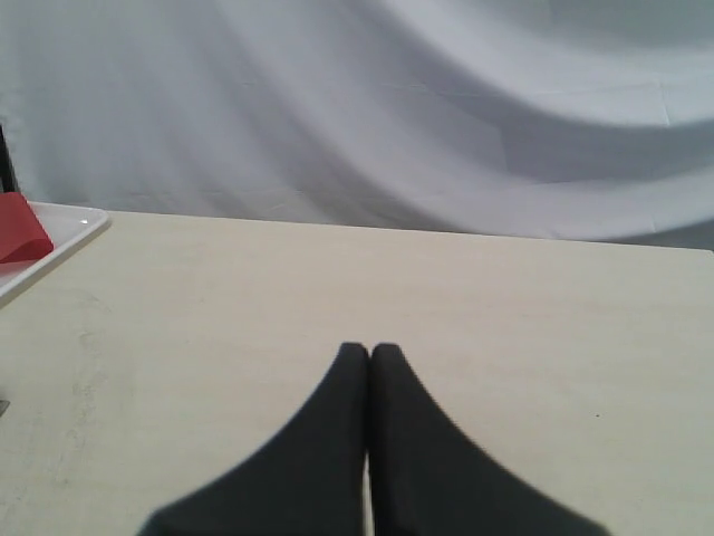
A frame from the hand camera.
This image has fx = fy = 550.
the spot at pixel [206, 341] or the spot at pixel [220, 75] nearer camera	the spot at pixel [206, 341]
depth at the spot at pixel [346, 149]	1250 millimeters
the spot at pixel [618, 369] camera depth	478 millimeters
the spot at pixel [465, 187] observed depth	1310 millimeters
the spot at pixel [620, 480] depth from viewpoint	367 millimeters
